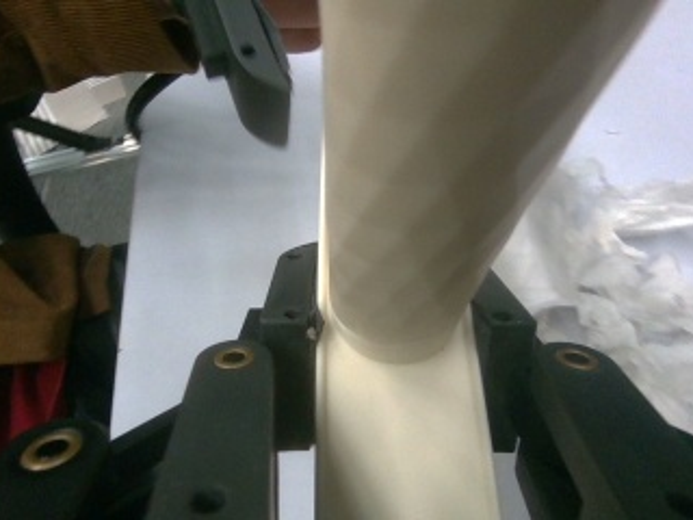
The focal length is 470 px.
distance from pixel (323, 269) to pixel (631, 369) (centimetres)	15.5
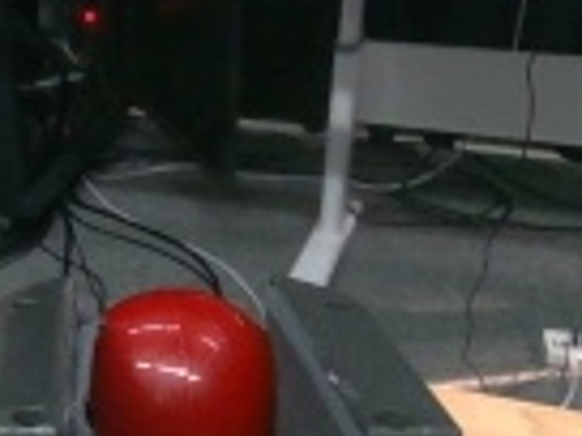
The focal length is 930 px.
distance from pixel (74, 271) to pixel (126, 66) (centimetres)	64.0
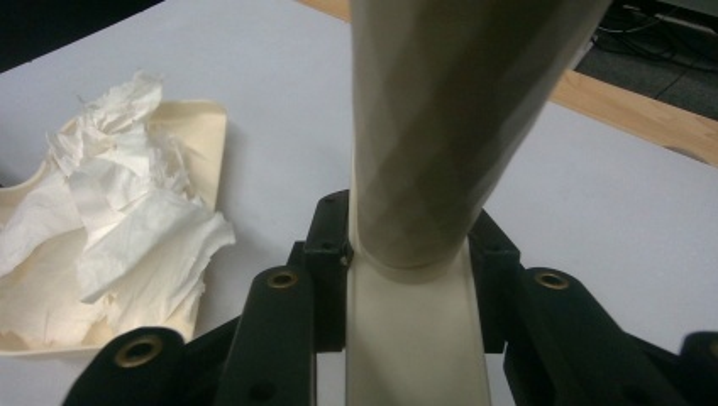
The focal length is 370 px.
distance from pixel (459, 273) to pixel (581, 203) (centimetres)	23.3
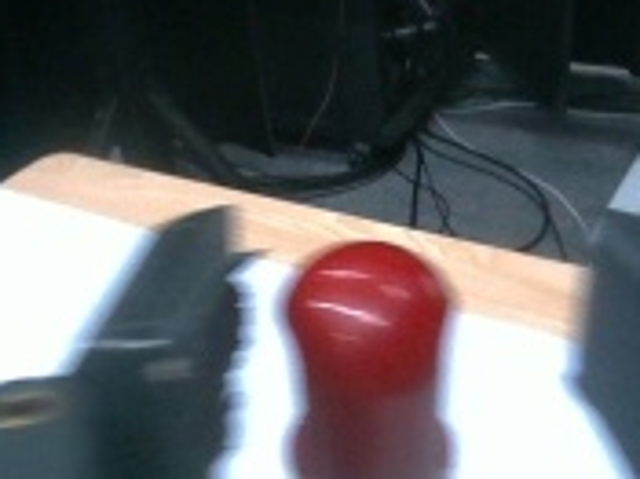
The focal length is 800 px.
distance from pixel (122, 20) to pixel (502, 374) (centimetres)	133.8
